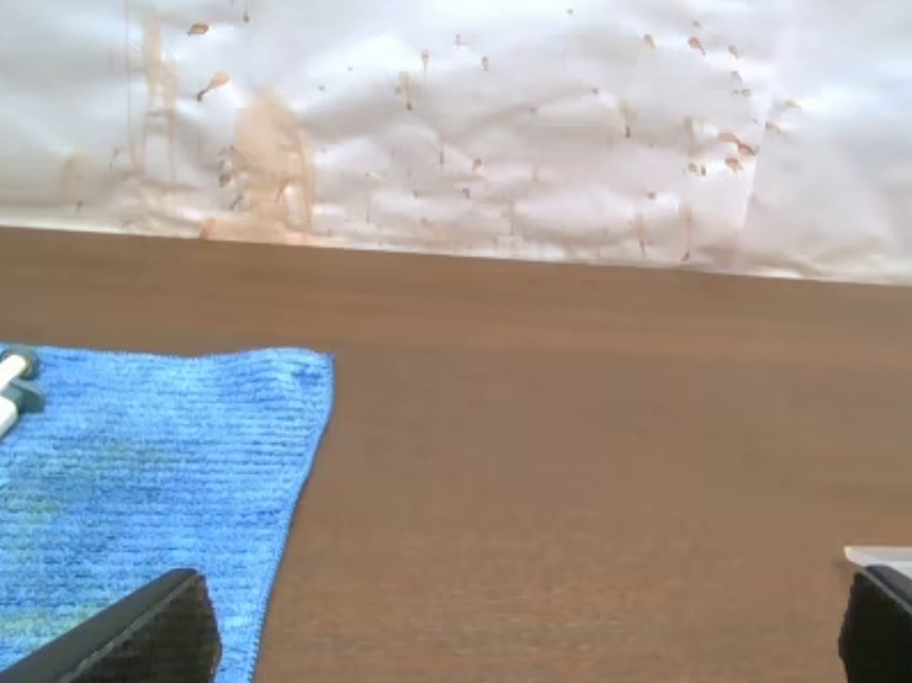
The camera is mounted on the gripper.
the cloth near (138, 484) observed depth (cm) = 34
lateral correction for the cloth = left
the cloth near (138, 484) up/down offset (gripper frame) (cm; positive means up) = -14
